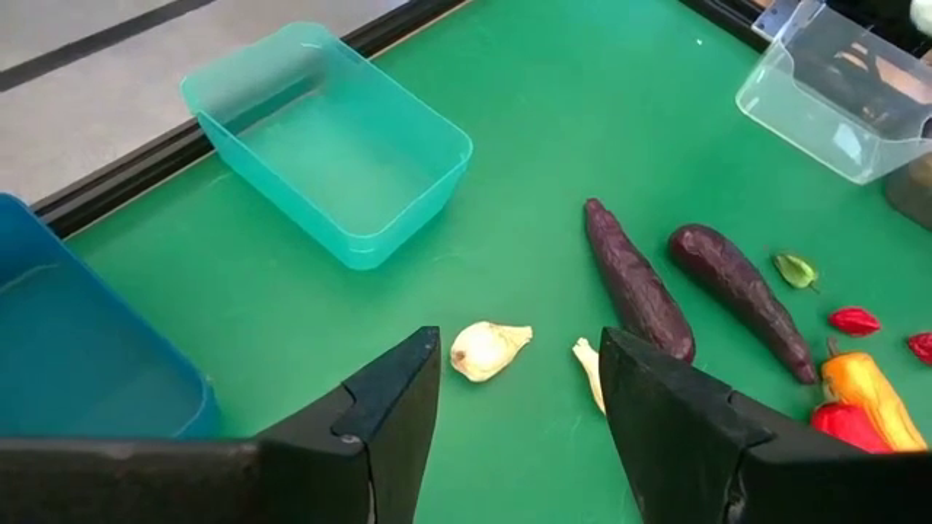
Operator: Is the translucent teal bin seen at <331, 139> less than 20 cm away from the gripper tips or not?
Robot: no
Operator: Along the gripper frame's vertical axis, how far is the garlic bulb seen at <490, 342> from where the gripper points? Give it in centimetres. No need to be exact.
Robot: down 10 cm
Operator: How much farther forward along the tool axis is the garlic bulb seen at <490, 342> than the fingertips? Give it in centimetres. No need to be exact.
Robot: 18 cm
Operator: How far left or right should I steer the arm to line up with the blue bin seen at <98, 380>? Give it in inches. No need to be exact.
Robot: left 9 in
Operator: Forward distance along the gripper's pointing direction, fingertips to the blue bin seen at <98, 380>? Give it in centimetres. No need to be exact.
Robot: 14 cm
